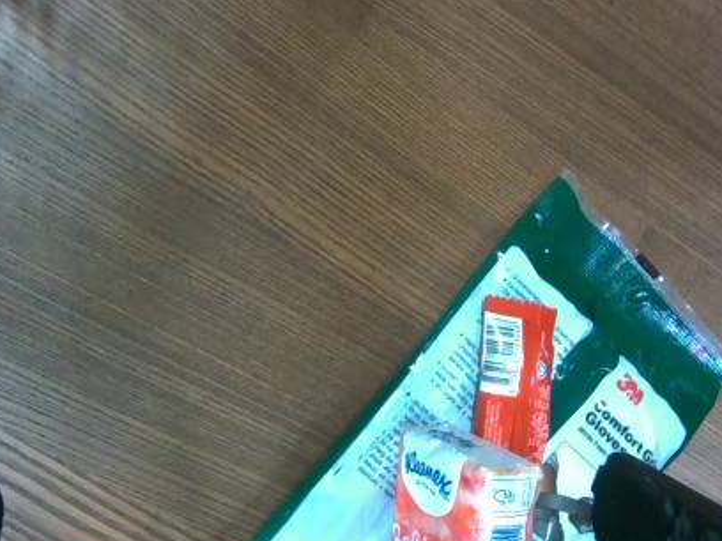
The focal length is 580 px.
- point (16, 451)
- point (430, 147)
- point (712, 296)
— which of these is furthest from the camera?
point (712, 296)

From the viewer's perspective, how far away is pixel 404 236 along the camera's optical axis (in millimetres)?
251

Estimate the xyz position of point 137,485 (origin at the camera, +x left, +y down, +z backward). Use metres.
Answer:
(0.088, 0.085, -0.216)

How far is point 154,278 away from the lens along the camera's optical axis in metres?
0.22

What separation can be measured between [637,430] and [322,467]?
0.480 ft

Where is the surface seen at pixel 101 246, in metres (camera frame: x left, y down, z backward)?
(0.100, -0.009, -0.212)

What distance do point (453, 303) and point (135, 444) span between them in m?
0.14

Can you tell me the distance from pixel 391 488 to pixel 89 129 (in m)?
0.19

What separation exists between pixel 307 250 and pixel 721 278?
0.21m

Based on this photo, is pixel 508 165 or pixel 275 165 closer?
pixel 275 165

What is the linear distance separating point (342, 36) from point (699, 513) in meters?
0.22

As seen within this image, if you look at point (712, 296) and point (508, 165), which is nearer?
point (508, 165)

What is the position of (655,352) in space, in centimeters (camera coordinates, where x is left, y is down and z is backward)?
(-13.5, 3.8, -27.9)

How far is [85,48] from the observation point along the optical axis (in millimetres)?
211

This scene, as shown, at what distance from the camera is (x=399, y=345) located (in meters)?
0.25

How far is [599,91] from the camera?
282 mm

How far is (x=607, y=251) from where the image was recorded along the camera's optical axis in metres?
0.28

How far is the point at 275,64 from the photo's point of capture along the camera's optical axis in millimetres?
234

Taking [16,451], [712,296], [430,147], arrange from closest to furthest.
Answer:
[16,451] < [430,147] < [712,296]

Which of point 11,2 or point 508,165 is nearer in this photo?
point 11,2

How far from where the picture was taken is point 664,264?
29.2cm

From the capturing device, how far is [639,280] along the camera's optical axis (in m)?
0.28

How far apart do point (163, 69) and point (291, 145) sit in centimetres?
5.8
